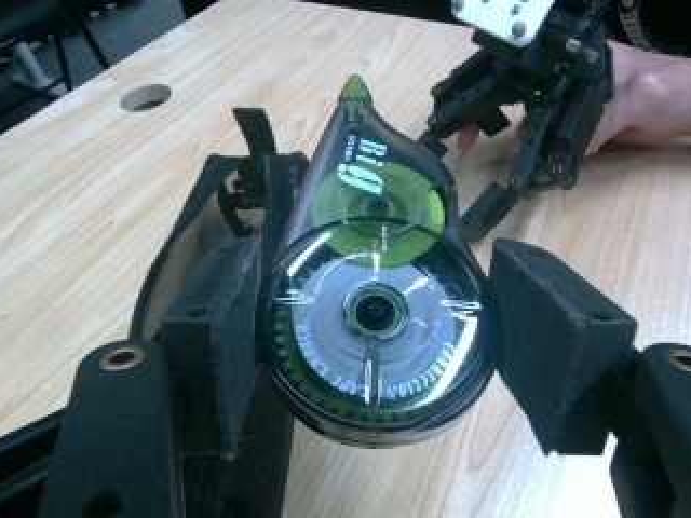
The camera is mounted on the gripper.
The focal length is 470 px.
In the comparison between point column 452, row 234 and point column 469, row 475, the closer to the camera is point column 452, row 234.
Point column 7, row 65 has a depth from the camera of 177.8 cm.
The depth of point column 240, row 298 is 8.3 cm.
